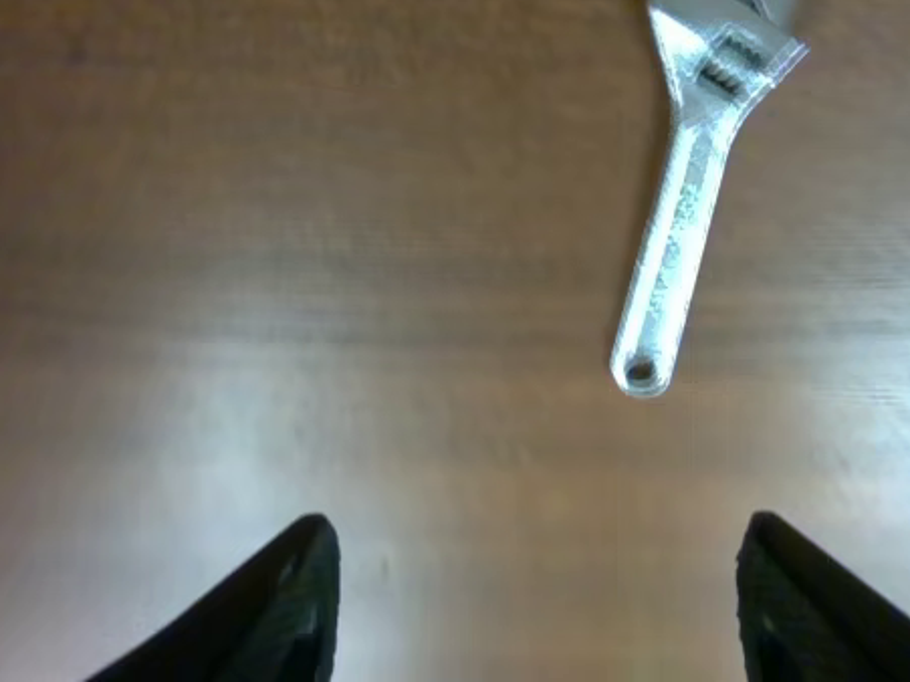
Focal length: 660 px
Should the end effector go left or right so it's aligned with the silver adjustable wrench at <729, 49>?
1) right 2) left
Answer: 1) right
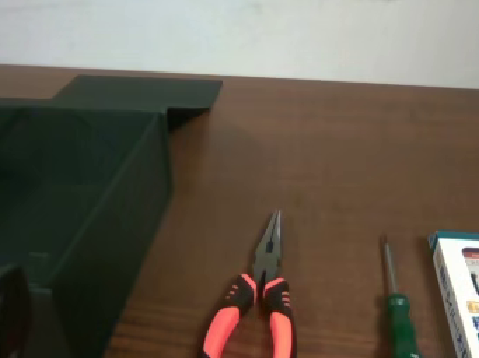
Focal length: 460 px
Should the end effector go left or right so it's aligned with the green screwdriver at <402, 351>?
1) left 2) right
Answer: 2) right
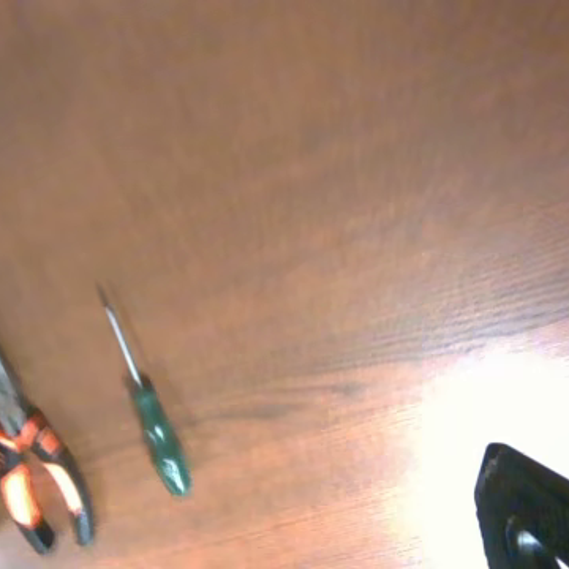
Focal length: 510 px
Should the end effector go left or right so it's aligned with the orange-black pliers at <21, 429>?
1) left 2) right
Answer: 1) left
